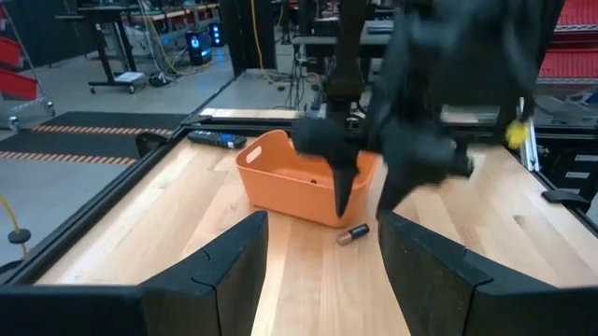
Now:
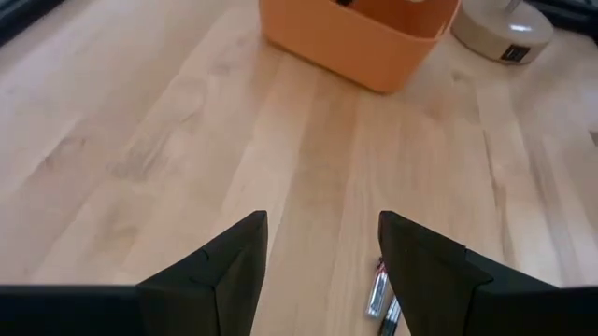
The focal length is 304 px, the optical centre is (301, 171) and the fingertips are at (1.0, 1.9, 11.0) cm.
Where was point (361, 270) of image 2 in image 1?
out of view
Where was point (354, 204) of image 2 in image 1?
[327, 313]
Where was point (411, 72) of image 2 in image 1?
[354, 209]
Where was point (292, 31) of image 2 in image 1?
[268, 196]
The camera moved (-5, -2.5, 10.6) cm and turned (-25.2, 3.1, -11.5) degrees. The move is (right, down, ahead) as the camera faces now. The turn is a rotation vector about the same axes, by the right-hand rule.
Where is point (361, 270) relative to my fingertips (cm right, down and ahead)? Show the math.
Match in image 1: out of view, so can't triangulate
Depth ≈ 21.9 cm
Right of the camera = (x - centre x) * depth / focal length = (361 - 301) * 21.9 / 304 = 4.3 cm
Down from the camera = (y - centre y) * depth / focal length = (270 - 171) * 21.9 / 304 = 7.1 cm
From the fingertips = (right, down, depth) - fingertips = (4.3, 7.1, 21.9) - (1.0, 1.9, 11.0) = (3.3, 5.2, 10.9) cm
Would the fingertips close on that exact spot? no
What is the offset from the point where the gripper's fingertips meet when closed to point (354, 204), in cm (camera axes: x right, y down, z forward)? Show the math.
Match in image 1: (327, 313)
Lens distortion: small
Corrected for the turn = (327, 313) rotated by (25.2, -3.1, 11.5) degrees = (295, 171)
Shift in x = 295 - 354 = -59 px
Pixels from centre = 295 - 301 = -6 px
Depth = (focal length * move right - pixels from centre * move ahead) / shift = (304 * (-5) - (-6) * 10.6) / (-59) = (-1520 - (-63.6)) / (-59) = -1456.4 / (-59) = 24.7 cm
Right of the camera = (x - centre x) * depth / focal length = (354 - 301) * 24.7 / 304 = 4.3 cm
Down from the camera = (y - centre y) * depth / focal length = (204 - 171) * 24.7 / 304 = 2.7 cm
From the fingertips = (right, down, depth) - fingertips = (4.3, 2.7, 24.7) - (1.0, 1.9, 11.0) = (3.3, 0.8, 13.7) cm
Would the fingertips close on that exact spot? no
